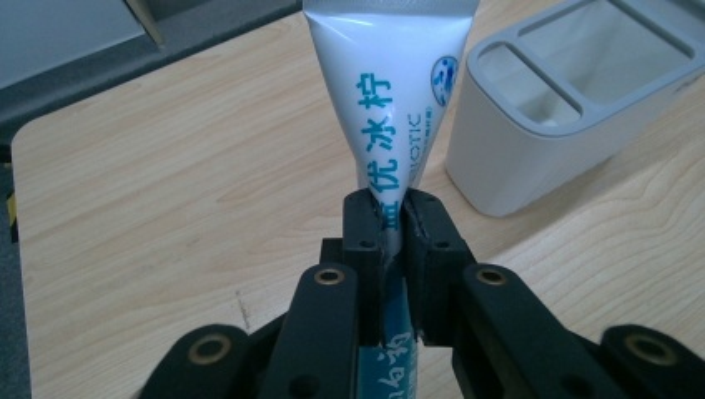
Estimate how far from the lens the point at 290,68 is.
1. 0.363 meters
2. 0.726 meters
1
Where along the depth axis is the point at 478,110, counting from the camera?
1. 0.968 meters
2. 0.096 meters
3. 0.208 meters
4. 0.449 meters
3
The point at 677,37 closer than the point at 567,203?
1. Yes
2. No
1
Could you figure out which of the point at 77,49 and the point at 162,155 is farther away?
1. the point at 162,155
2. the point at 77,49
2
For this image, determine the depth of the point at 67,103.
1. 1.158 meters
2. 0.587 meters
1
